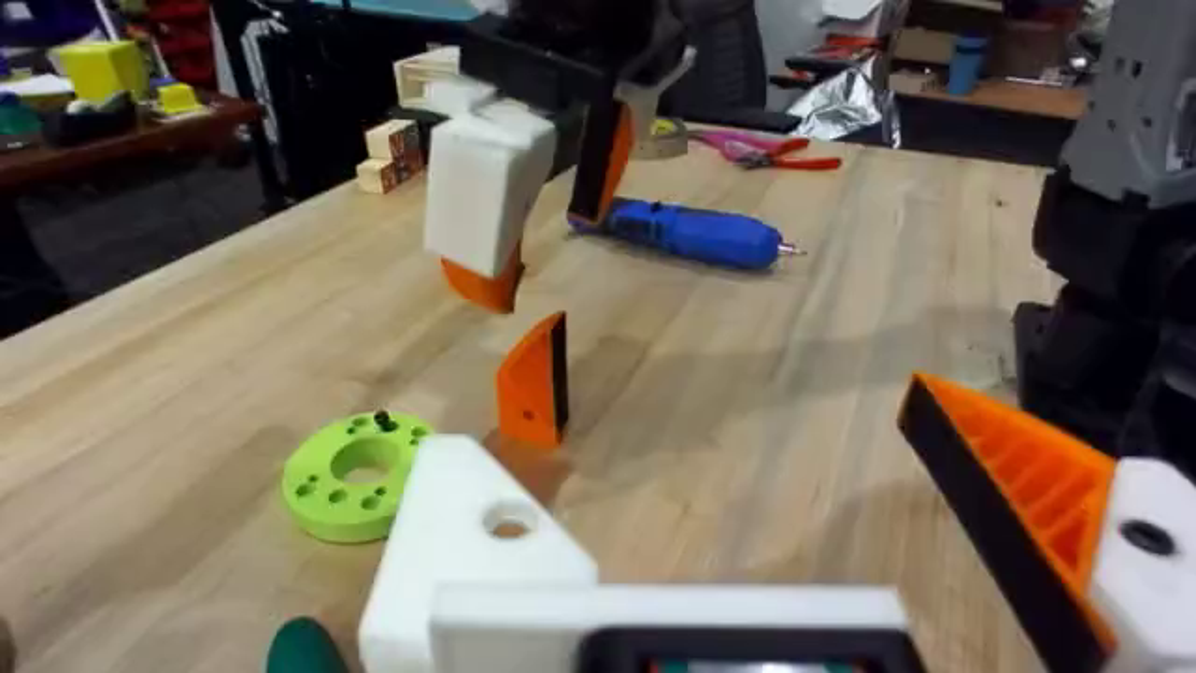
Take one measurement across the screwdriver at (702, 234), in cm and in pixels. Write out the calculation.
True size ≈ 4.4 cm
Endpoints: (698, 260), (706, 211)
Apparent size = sqrt((706 - 698)^2 + (260 - 211)^2) = 50 px
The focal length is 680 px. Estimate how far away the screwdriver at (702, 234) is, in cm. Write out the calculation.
Depth = focal length * true size / apparent size = 680 * 4.4 / 50 = 59.8 cm
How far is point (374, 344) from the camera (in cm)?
51.2
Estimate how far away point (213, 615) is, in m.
0.321
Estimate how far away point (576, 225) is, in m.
0.675
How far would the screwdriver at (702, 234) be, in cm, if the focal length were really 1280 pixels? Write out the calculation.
Depth = focal length * true size / apparent size = 1280 * 4.4 / 50 = 112.6 cm
